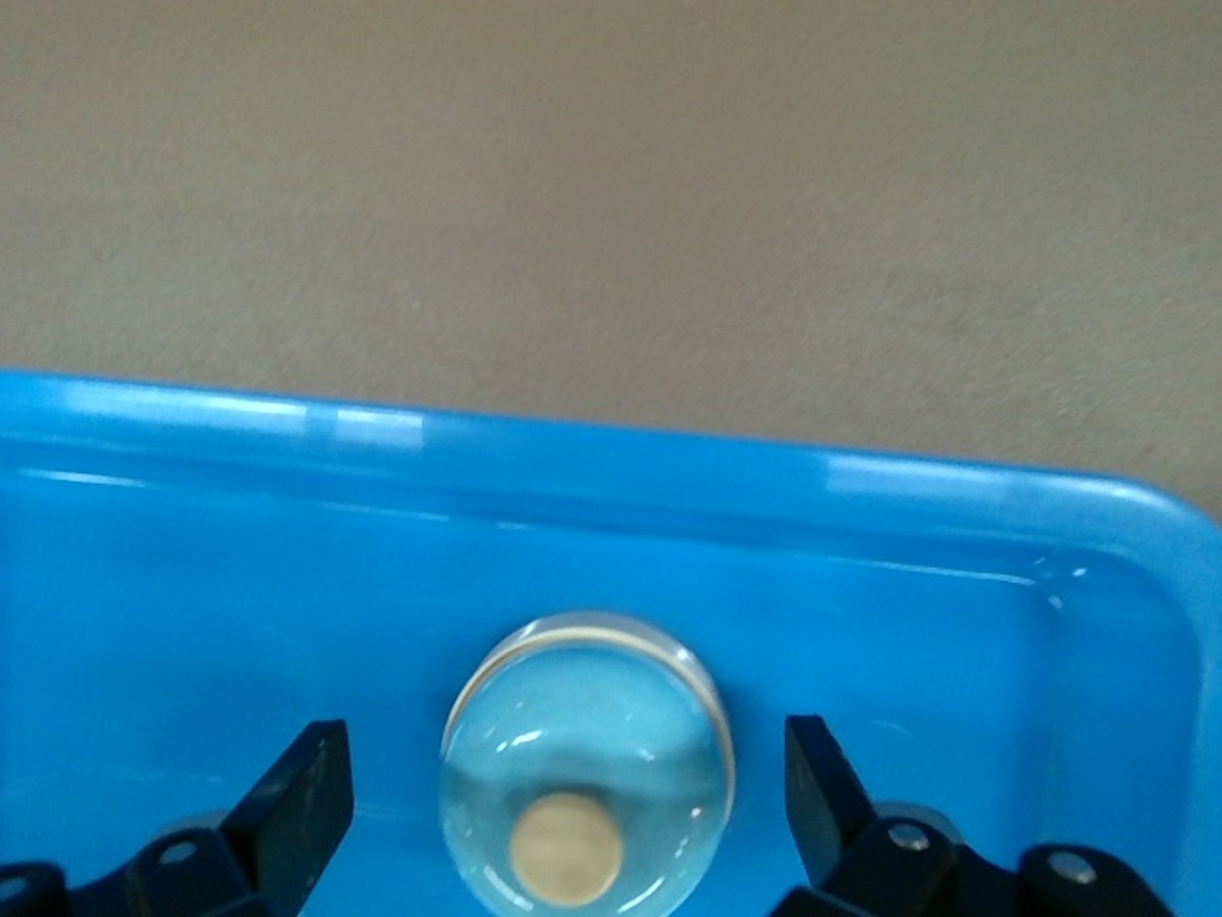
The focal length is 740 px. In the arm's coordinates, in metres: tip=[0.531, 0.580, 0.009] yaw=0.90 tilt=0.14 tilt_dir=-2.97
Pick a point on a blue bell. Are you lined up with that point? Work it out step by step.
Blue bell: pixel (589, 784)
Going straight down, the gripper lands at: (567, 730)
Error right in the picture ≈ 0.009 m
Error up in the picture ≈ 0.001 m
Picture right, in the arm's axes = (cos(yaw), sin(yaw)) = (cos(0.90), sin(0.90)) = (0.622, 0.783)
Picture up, in the arm's axes = (-sin(yaw), cos(yaw)) = (-0.783, 0.622)
Move = error right · picture right + error up · picture up = 0.009 · (0.622, 0.783) + 0.001 · (-0.783, 0.622) = (0.005, 0.008) m
Goal = tip + move = (0.531, 0.580) + (0.005, 0.008) = (0.536, 0.588) m
Length of the move = √(0.005² + 0.008²) = 0.009 m
Lined up (within 0.02 m)? 0.009 < 0.02, so yes
